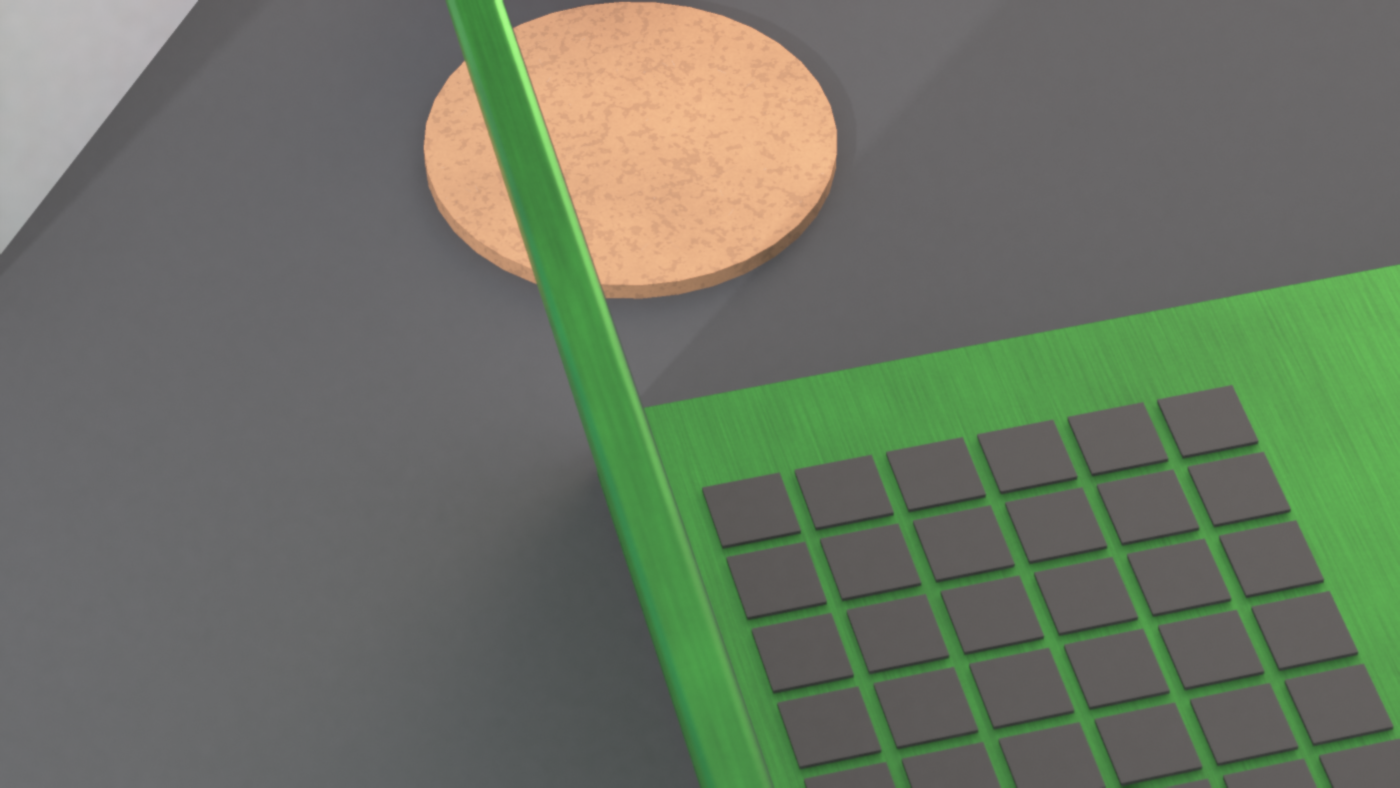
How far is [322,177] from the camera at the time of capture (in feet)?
3.13

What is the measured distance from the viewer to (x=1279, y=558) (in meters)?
0.86

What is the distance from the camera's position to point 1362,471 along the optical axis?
878mm

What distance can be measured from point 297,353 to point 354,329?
0.044 feet

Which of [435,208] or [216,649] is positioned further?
[435,208]

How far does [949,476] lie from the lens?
0.88m

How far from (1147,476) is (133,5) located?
251 mm

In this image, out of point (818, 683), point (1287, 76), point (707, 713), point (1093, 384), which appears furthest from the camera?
point (1287, 76)

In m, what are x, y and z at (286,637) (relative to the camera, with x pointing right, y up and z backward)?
(-0.081, -0.048, -0.865)

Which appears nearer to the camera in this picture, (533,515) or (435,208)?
(533,515)

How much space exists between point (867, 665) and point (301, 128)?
0.20 meters

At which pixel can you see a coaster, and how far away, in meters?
(649, 146), 0.955 meters

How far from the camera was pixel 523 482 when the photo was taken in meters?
0.89

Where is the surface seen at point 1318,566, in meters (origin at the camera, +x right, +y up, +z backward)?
(0.121, -0.034, -0.861)

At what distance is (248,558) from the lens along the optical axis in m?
0.88

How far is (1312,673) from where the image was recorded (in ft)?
2.76

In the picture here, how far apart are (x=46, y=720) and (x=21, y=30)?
154 mm

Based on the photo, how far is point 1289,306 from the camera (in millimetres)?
910
